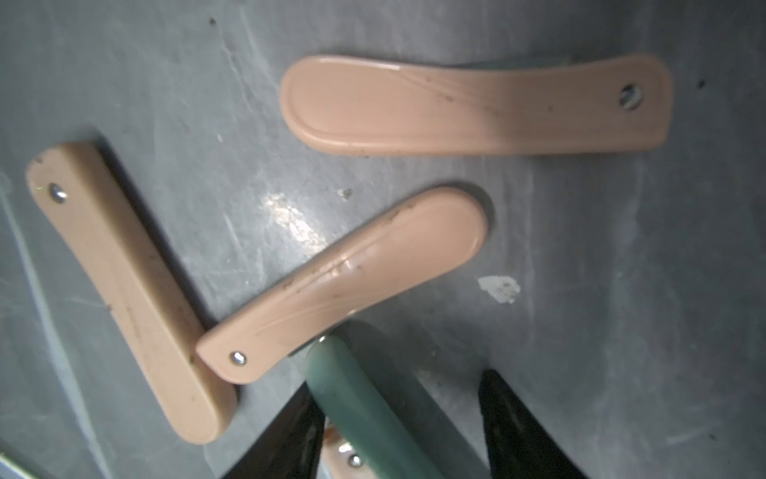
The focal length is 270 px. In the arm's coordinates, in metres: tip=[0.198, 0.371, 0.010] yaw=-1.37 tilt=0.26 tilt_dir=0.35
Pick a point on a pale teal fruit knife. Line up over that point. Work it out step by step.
Pale teal fruit knife: at (352, 398)
Spot straight below the gripper: (396, 386)
Offset right in the picture: about -0.013 m
Offset up in the picture: about 0.009 m (measured in the arm's xy plane; from this camera angle, the point appears below the landing spot)
Picture right, in the arm's axes = (cos(yaw), sin(yaw)) = (cos(-1.37), sin(-1.37)) = (0.199, -0.980)
Picture up, in the arm's axes = (-sin(yaw), cos(yaw)) = (0.980, 0.199)
Move = offset right * picture right + offset up * picture up = -0.013 * (0.199, -0.980) + 0.009 * (0.980, 0.199) = (0.006, 0.015) m
Target = tip + move = (0.198, 0.371) + (0.006, 0.015) = (0.204, 0.386) m
Distance to move = sqrt(0.006^2 + 0.015^2) = 0.016 m
Lined up before moving (within 0.02 m)? 0.016 < 0.02, so yes
